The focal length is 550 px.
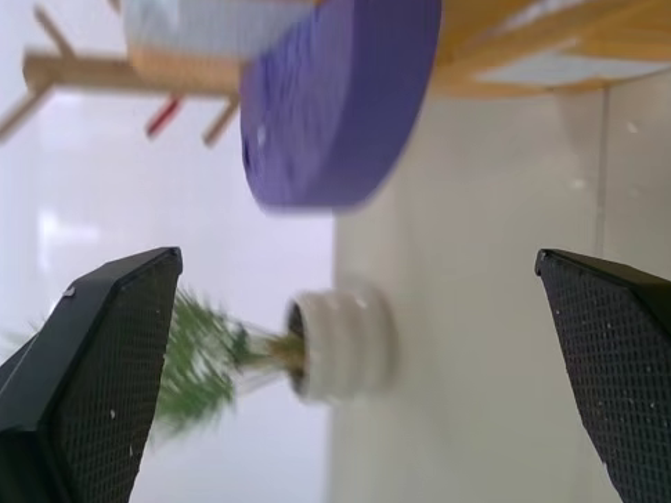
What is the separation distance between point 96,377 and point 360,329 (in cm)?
40.1

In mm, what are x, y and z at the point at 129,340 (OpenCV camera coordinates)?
(-29, 13, 77)

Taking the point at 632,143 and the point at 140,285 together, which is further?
the point at 632,143

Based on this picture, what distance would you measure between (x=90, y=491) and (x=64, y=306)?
0.024 meters

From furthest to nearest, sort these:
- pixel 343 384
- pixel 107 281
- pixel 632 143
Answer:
1. pixel 343 384
2. pixel 632 143
3. pixel 107 281

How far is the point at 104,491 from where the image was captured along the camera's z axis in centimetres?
6.9

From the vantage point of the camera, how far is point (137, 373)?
0.080 m

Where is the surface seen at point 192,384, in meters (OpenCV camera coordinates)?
(-0.117, 0.109, 0.450)

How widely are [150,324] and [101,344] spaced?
0.017 meters

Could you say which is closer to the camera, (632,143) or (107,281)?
(107,281)

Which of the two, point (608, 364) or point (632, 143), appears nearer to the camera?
point (608, 364)

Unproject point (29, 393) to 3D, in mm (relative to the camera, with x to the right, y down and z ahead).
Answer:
(-34, 16, 60)

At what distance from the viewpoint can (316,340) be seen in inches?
18.20

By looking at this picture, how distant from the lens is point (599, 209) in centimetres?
26.1

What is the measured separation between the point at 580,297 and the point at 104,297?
7.5 cm

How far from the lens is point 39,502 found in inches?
2.37

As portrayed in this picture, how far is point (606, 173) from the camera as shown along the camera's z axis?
10.09 inches

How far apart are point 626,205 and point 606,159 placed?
0.079 ft

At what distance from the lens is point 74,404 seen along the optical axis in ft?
0.205

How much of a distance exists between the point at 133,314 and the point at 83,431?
0.062 feet

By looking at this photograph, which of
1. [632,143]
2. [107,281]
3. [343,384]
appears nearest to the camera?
[107,281]

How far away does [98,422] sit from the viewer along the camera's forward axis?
68 millimetres

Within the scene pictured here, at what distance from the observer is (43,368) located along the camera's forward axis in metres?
0.063
